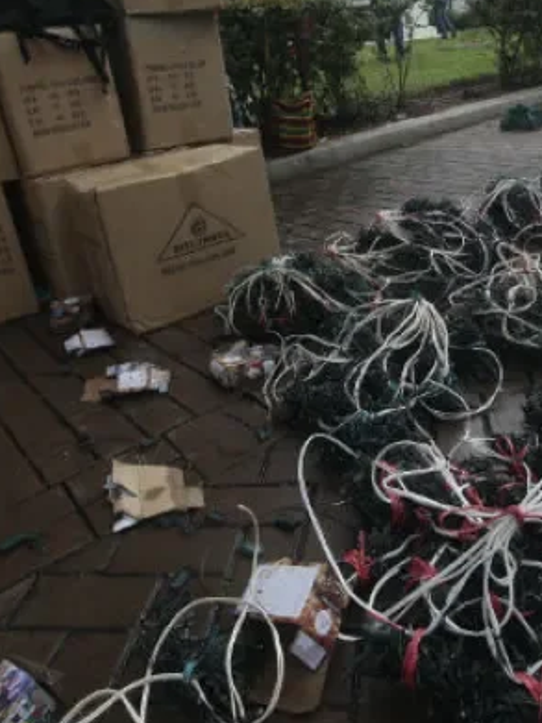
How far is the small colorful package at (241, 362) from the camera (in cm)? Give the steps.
Endpoints: (208, 364), (274, 364)
Physical size ≈ 23.9 cm
Apparent size = 274 - 208 = 66 px
Focal length ≈ 670 px
Depth = focal length · physical size / apparent size = 670 · 23.9 / 66 = 242.6 cm
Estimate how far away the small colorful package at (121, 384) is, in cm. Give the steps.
Endpoints: (84, 385), (171, 374)
Physical size ≈ 31.4 cm
Apparent size = √((171 - 84)² + (385 - 374)²) = 88 px
Depth = focal length · physical size / apparent size = 670 · 31.4 / 88 = 239.1 cm
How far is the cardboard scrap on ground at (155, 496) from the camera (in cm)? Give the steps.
Endpoints: (107, 494), (204, 494)
Physical size ≈ 26.9 cm
Apparent size = 204 - 107 = 97 px
Depth = focal length · physical size / apparent size = 670 · 26.9 / 97 = 185.8 cm
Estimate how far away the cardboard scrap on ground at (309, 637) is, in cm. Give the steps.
Endpoints: (267, 561), (315, 710)
Physical size ≈ 31.2 cm
Apparent size = √((315 - 267)² + (710 - 561)²) = 157 px
Depth = focal length · physical size / apparent size = 670 · 31.2 / 157 = 133.1 cm
